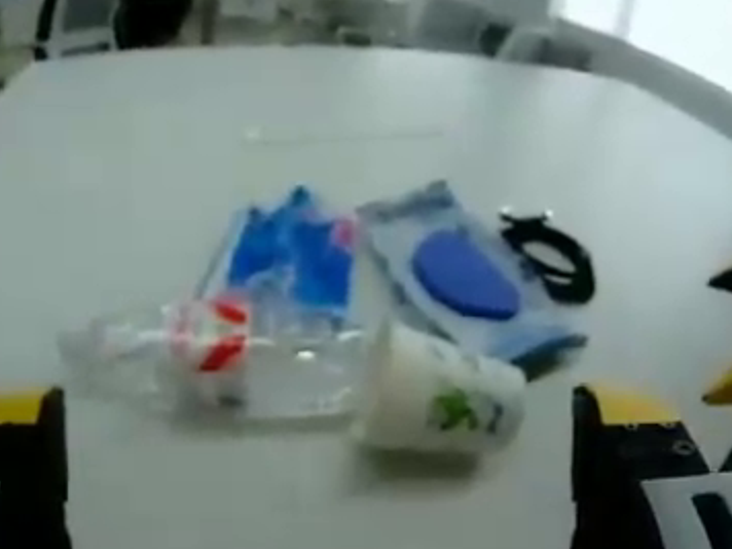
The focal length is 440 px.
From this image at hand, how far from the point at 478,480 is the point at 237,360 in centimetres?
14.9

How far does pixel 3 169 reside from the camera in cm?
37.3

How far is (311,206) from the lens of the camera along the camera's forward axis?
359mm

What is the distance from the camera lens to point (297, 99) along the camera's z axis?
0.660 metres

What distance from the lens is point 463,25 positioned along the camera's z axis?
2264 millimetres

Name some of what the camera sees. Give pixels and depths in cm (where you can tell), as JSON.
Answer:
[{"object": "white paper cup", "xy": [438, 397], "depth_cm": 20.3}, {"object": "clear plastic bottle", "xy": [190, 350]}]

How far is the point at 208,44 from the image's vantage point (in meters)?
2.511

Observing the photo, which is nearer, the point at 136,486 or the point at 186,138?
the point at 136,486

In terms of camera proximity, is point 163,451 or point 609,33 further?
point 609,33

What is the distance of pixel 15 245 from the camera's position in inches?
11.44

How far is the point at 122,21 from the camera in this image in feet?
6.416

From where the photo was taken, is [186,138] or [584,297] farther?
[186,138]

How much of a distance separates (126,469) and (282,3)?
3.339 metres

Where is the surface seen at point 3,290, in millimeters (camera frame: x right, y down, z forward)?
(-276, 25, 252)

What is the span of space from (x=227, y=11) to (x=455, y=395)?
2.907 meters

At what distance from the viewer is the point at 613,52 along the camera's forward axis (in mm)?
2039

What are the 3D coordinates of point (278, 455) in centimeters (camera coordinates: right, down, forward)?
(-4.4, 10.0, 22.0)

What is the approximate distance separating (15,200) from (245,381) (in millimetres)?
341
